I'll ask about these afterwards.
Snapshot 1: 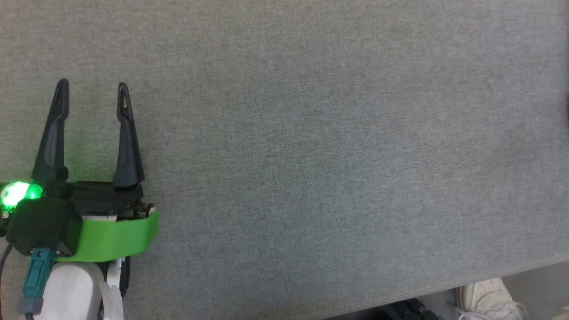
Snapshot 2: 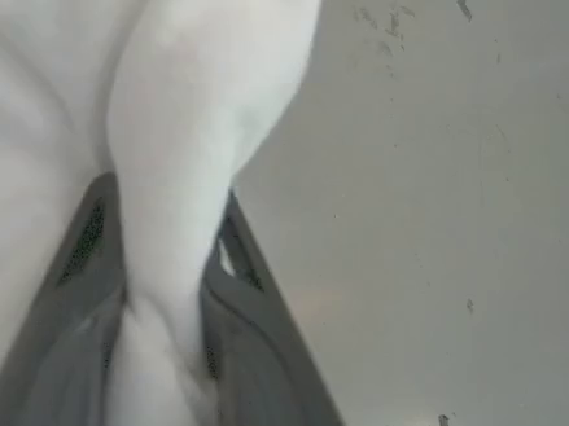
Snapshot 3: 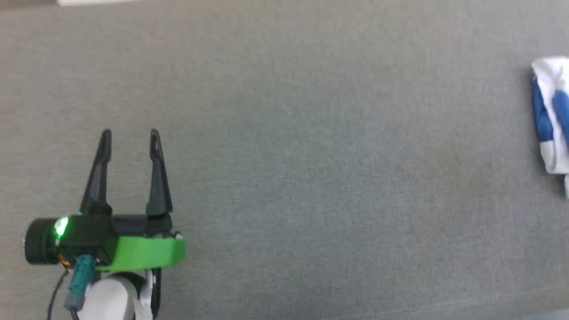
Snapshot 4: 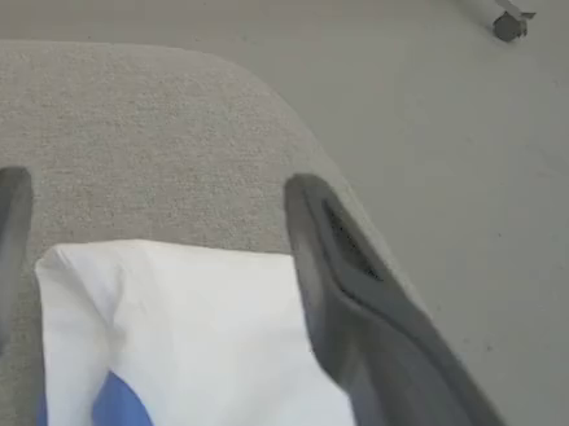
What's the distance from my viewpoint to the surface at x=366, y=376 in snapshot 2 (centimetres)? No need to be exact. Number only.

84

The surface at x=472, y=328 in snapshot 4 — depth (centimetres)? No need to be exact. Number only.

85

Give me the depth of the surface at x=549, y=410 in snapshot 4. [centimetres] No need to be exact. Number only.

81

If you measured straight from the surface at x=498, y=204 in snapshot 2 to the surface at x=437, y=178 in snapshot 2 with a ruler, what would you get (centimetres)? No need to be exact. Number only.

18

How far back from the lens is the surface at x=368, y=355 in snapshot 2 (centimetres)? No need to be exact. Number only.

84

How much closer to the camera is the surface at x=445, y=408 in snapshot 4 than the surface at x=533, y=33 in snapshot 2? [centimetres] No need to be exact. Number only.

123

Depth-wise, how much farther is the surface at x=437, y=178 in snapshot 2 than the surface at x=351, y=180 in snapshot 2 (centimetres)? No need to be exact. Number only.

15

